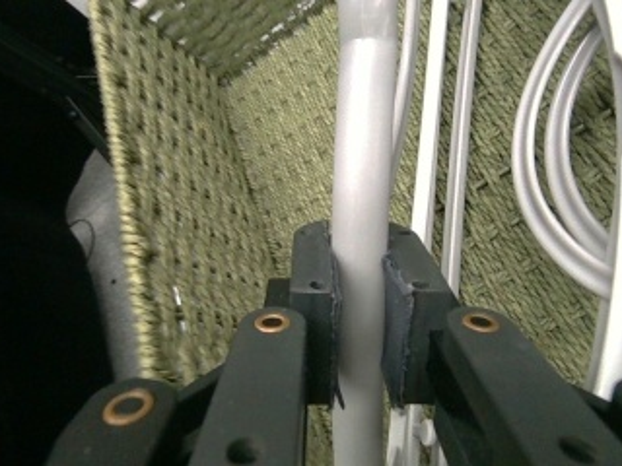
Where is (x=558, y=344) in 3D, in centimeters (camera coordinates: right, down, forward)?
(10.9, 4.9, 18.5)

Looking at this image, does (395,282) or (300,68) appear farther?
(300,68)

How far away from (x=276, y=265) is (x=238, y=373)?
7.88 inches

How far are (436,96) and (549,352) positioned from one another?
0.15 metres

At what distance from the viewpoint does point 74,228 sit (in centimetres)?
136.3

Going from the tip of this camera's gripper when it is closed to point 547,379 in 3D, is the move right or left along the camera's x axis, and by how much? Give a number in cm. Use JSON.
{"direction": "right", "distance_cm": 2.3}

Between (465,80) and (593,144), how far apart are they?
73mm

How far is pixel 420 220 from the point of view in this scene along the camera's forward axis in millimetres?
221

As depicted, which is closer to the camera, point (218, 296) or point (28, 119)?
point (218, 296)

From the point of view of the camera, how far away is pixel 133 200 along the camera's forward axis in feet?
0.56

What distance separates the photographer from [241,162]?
11.60 inches

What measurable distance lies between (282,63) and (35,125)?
1.06m

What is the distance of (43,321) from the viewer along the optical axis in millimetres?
968

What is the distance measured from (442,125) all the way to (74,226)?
55.44 inches

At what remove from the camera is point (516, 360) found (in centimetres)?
6.2

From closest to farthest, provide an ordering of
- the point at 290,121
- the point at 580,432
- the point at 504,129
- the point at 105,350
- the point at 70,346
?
the point at 580,432 → the point at 504,129 → the point at 290,121 → the point at 70,346 → the point at 105,350

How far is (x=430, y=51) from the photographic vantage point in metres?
0.25

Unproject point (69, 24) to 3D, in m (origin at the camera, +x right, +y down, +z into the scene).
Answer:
(-0.591, -0.510, 1.018)

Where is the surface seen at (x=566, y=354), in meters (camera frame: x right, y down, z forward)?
(0.111, 0.053, 0.182)

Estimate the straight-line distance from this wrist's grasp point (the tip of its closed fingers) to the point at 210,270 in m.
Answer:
0.10

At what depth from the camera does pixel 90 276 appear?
1174 millimetres

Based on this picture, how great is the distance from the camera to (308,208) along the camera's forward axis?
0.26m

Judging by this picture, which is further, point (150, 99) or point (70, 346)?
point (70, 346)

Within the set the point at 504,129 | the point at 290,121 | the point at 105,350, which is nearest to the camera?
the point at 504,129

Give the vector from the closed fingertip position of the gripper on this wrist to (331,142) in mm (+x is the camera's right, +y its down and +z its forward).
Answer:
(4, -65, 154)

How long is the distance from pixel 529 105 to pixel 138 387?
190 millimetres

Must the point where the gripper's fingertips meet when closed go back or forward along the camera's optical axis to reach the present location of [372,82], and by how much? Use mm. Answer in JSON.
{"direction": "back", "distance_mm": 28}
